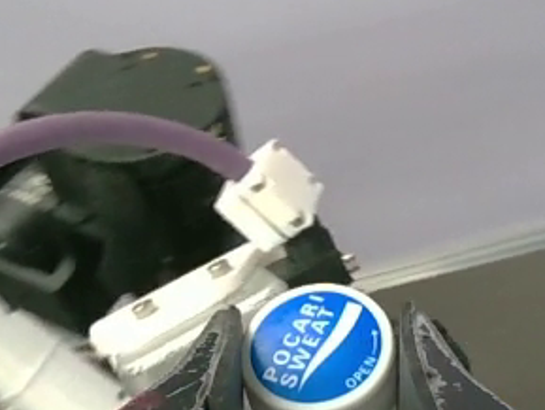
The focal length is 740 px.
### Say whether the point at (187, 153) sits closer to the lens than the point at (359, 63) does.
Yes

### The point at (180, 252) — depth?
256 mm

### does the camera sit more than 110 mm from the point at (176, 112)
Yes

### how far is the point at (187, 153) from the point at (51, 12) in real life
547 mm

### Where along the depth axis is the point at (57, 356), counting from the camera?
533 mm

